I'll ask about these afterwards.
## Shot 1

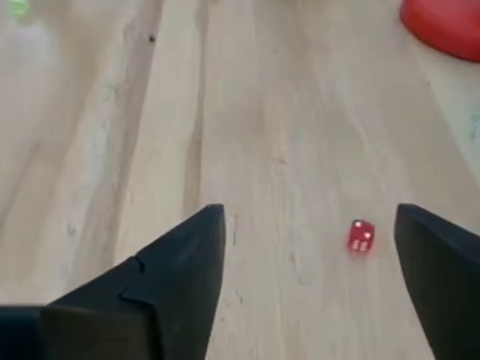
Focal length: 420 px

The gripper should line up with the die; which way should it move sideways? Right.
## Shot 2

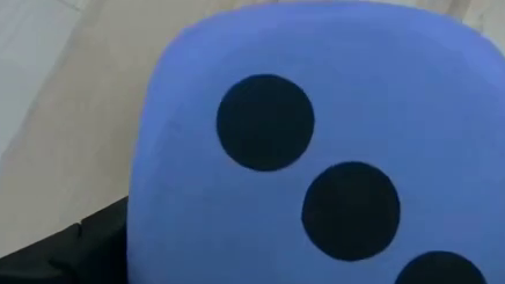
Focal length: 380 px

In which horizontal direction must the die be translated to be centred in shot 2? Left.
